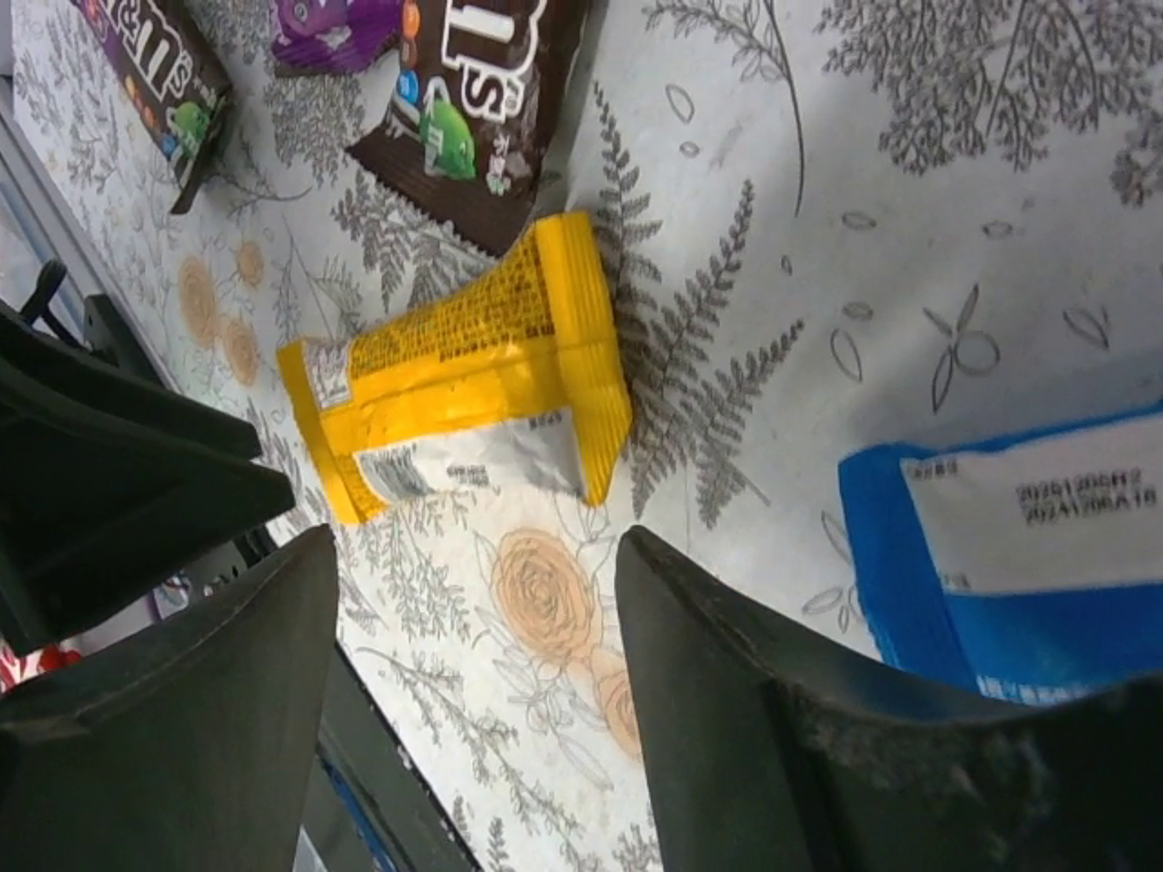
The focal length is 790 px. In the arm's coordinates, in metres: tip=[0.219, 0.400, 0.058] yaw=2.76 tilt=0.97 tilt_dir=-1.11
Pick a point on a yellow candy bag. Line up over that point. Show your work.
Yellow candy bag: pixel (469, 398)
Where the gripper would land: (612, 490)
Offset right in the picture ≈ -0.028 m
Offset up in the picture ≈ 0.019 m
Picture right, in the arm's axes = (cos(yaw), sin(yaw)) = (cos(2.76), sin(2.76)) = (-0.928, 0.372)
Picture up, in the arm's axes = (-sin(yaw), cos(yaw)) = (-0.372, -0.928)
Move = offset right × picture right + offset up × picture up = -0.028 × (-0.928, 0.372) + 0.019 × (-0.372, -0.928) = (0.019, -0.028) m
New position = tip + move = (0.219, 0.400) + (0.019, -0.028) = (0.238, 0.372) m
Distance to move = √(0.019² + (-0.028)²) = 0.034 m
Lined up before the move (within 0.02 m)? 0.034 ≥ 0.02, so no
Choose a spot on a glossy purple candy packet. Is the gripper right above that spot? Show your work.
Glossy purple candy packet: pixel (315, 53)
Where the gripper would land: (612, 490)
Offset right in the picture ≈ -0.108 m
Offset up in the picture ≈ 0.103 m
Picture right, in the arm's axes = (cos(yaw), sin(yaw)) = (cos(2.76), sin(2.76)) = (-0.928, 0.372)
Picture up, in the arm's axes = (-sin(yaw), cos(yaw)) = (-0.372, -0.928)
Move = offset right × picture right + offset up × picture up = -0.108 × (-0.928, 0.372) + 0.103 × (-0.372, -0.928) = (0.062, -0.136) m
New position = tip + move = (0.219, 0.400) + (0.062, -0.136) = (0.281, 0.264) m
Distance to move = √(0.062² + (-0.136)²) = 0.149 m
Lined up (within 0.02 m)? 0.149 ≥ 0.02, so no
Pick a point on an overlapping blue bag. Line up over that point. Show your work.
Overlapping blue bag: pixel (1047, 540)
Where the gripper would land: (612, 490)
Offset right in the picture ≈ 0.082 m
Offset up in the picture ≈ 0.016 m (measured parallel to the ground, though from here the point appears below the landing spot)
Picture right, in the arm's axes = (cos(yaw), sin(yaw)) = (cos(2.76), sin(2.76)) = (-0.928, 0.372)
Picture up, in the arm's axes = (-sin(yaw), cos(yaw)) = (-0.372, -0.928)
Move = offset right × picture right + offset up × picture up = 0.082 × (-0.928, 0.372) + 0.016 × (-0.372, -0.928) = (-0.082, 0.016) m
New position = tip + move = (0.219, 0.400) + (-0.082, 0.016) = (0.137, 0.416) m
Distance to move = √((-0.082)² + 0.016²) = 0.084 m
Lined up before the move (within 0.02 m)? 0.084 ≥ 0.02, so no
